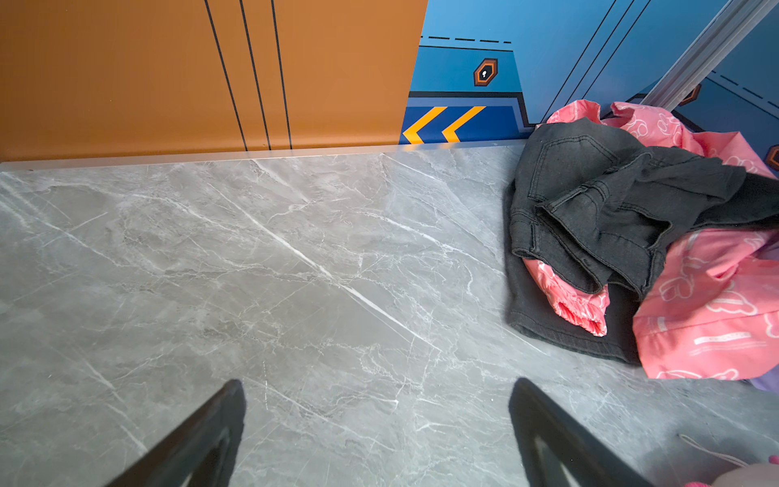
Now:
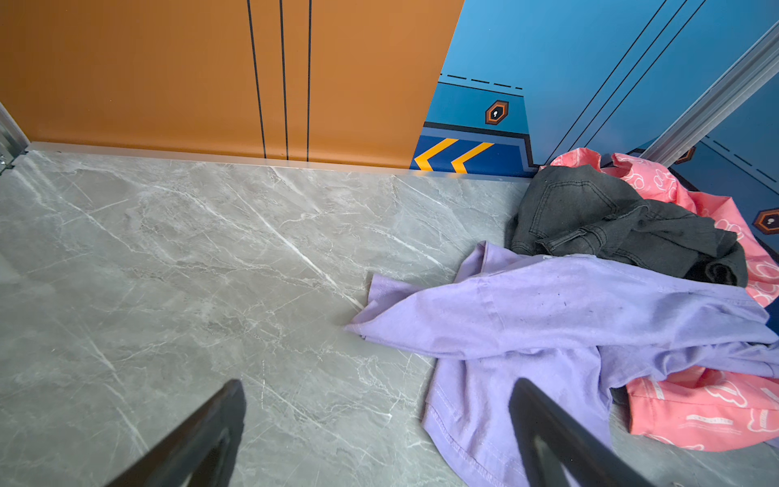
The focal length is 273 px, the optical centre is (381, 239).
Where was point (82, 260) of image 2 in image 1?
[68, 281]
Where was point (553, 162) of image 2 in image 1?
[549, 119]
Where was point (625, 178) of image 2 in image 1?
[625, 127]
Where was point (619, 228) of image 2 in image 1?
[622, 180]
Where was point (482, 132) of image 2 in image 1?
[472, 96]
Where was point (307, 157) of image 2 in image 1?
[290, 145]
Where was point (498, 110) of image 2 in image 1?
[487, 69]
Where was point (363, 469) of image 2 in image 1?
[374, 457]
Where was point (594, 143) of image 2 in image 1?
[592, 93]
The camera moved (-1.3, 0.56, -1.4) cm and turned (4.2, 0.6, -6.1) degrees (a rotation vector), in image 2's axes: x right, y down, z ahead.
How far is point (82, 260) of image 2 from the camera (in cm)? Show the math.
Same point in image 1: (68, 281)
Lens distortion: small
With the camera's turn undone = (68, 281) rotated by (-4.2, -0.6, 6.1) degrees = (54, 268)
Disparity in x = 54 - 82 = -28 px
Pixels from centre = 54 - 381 = -327 px
Depth = (focal length × move right - pixels from centre × move ahead) / disparity = (273 × (-1.3) - (-327) × (-1.4)) / (-28) = (-354.9 - 457.8) / (-28) = -812.7 / (-28) = 29.0 cm
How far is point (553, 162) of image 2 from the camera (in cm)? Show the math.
Same point in image 1: (549, 119)
Lens distortion: small
With the camera's turn undone = (549, 119) rotated by (-4.2, -0.6, 6.1) degrees = (551, 160)
Disparity in x = 551 - 553 = -2 px, too small to triangulate
Depth ≈ 61.3 cm
